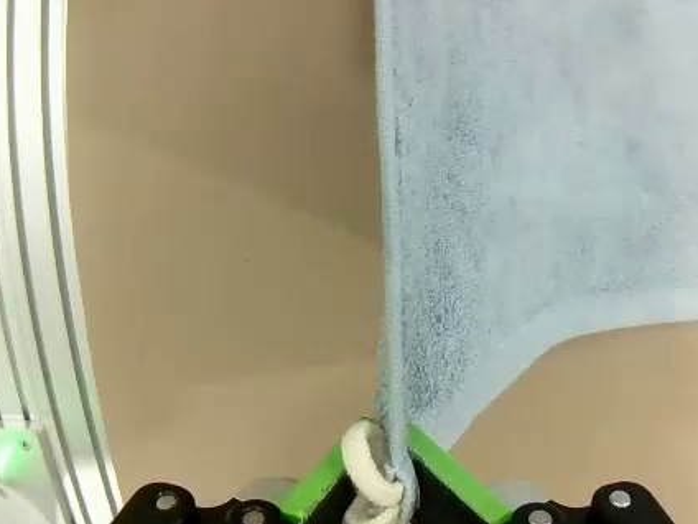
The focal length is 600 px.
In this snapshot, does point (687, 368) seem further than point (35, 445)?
No

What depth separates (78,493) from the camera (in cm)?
44.9

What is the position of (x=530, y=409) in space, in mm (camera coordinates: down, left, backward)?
(78, -95, -297)

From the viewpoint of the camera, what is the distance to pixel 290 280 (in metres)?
0.274

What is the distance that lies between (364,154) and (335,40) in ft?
0.172

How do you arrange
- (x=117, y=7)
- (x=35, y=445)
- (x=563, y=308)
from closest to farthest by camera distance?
(x=117, y=7) → (x=563, y=308) → (x=35, y=445)

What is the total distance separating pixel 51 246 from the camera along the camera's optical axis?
0.400m

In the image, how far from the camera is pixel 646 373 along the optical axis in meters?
0.297

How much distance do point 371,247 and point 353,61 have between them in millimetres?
84

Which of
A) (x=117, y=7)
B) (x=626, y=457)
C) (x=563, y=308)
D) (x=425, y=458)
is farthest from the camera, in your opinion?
(x=626, y=457)

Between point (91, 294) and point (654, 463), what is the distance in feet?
1.078

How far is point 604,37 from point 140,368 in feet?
0.909

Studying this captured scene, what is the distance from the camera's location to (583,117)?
0.262 meters

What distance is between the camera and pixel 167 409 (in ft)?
0.938

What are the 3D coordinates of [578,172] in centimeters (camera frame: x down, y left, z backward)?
(-4.3, -10.9, -26.8)

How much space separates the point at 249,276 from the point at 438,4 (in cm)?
14.9

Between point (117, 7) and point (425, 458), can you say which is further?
point (117, 7)

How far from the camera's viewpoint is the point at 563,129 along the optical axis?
0.861 feet

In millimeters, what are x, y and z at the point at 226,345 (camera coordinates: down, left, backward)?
(39, 59, -280)

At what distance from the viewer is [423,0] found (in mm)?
239

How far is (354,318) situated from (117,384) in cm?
12.5

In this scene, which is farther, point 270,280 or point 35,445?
point 35,445

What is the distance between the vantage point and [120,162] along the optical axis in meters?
0.257
